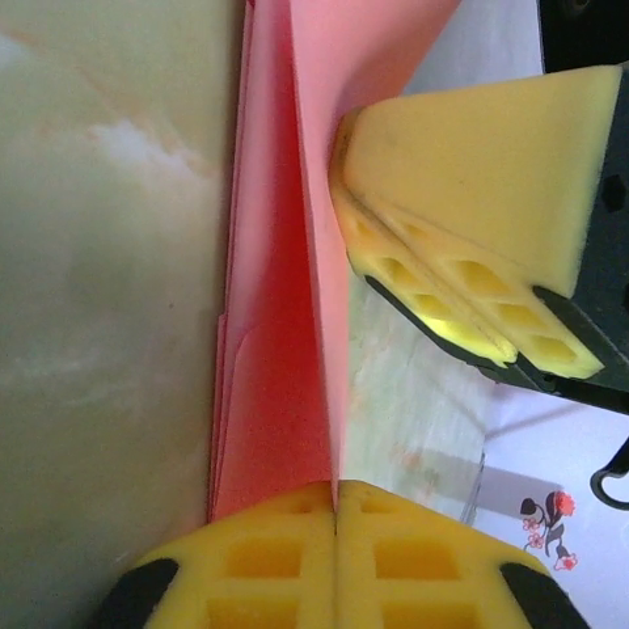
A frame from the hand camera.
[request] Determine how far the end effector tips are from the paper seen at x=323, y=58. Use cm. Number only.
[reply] 7.1
